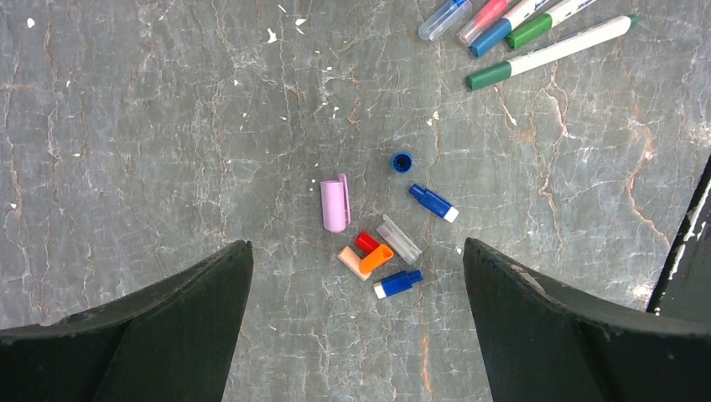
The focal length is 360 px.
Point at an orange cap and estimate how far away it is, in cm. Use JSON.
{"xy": [378, 257], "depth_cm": 28.3}
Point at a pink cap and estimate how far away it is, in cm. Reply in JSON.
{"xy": [334, 188], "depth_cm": 27.7}
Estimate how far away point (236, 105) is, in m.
0.29
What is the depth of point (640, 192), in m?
0.28
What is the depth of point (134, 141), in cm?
30.4
